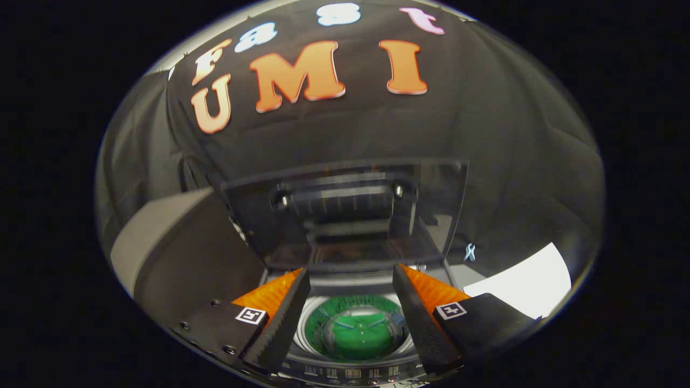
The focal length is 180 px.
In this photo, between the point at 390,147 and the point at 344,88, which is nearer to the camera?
the point at 344,88

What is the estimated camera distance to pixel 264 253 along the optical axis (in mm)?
305

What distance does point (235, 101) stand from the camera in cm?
54.5

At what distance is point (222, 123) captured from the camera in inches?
24.15

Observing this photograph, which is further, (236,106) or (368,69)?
(236,106)

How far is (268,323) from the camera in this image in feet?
0.216

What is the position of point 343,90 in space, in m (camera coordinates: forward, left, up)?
(0.522, 0.022, 0.462)

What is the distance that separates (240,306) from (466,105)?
871 millimetres

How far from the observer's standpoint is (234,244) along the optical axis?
0.302m

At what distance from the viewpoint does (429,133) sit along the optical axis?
0.598m

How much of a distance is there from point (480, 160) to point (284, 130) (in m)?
0.866

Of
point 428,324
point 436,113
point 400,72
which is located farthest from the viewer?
point 436,113

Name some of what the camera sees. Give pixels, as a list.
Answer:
- round drum (356, 328)
- white sheet (523, 285)
- top-loading washing machine (350, 372)

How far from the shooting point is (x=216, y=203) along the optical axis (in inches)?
10.41

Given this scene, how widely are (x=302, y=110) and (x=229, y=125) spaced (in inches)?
15.56

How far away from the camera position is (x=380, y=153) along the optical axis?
0.660 meters

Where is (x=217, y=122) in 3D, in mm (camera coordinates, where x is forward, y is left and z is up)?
(608, 660, 451)

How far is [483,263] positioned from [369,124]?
4.178 ft
